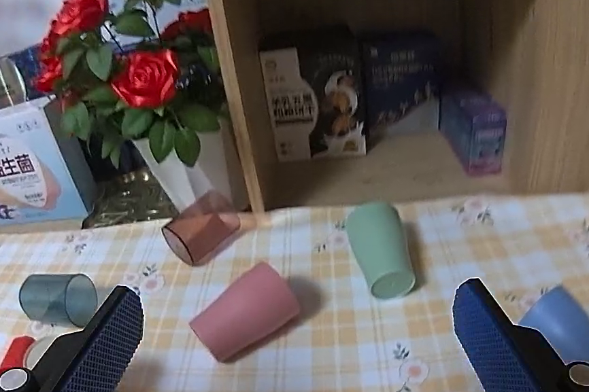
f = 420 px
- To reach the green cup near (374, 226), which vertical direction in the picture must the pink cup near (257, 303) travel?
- Up
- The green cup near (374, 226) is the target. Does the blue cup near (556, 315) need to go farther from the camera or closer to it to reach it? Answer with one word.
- Farther
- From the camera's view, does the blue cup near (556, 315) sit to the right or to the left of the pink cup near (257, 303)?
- Right
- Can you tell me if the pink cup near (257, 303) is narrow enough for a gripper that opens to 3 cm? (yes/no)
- No
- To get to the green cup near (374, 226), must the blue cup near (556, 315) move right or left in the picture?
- Left
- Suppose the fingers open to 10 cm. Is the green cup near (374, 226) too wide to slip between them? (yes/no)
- No
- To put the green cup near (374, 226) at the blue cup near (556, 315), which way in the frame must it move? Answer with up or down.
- Down
